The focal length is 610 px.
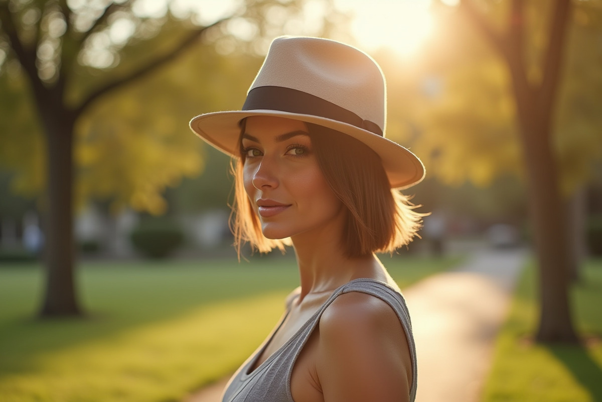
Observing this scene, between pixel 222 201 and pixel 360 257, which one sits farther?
pixel 222 201

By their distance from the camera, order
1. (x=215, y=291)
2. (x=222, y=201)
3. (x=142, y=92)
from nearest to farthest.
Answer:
1. (x=142, y=92)
2. (x=215, y=291)
3. (x=222, y=201)

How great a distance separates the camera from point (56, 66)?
1188 centimetres

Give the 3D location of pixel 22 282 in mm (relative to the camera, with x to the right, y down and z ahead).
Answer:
(-9472, 2754, 20594)

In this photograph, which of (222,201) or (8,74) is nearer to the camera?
(8,74)

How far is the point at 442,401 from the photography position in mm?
5695

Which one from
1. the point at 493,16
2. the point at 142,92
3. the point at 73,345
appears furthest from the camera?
the point at 142,92

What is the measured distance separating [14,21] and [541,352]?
10060 millimetres

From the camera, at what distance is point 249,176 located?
6.25ft

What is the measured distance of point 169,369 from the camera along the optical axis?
691 centimetres

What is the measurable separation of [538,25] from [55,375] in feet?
31.6

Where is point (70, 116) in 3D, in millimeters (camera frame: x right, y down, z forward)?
(-4411, -1608, 11594)

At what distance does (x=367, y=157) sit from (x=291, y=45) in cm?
41

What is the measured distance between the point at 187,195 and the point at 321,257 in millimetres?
40690

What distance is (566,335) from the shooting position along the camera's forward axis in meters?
8.24

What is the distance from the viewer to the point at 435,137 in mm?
14352

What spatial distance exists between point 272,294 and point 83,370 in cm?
850

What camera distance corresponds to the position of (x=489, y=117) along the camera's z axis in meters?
13.4

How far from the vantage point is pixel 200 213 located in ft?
155

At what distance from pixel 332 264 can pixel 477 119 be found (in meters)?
12.5

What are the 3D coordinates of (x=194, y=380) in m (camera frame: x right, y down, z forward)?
(-1.12, 1.89, 6.39)

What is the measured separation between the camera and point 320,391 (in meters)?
1.48

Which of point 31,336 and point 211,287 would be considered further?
point 211,287
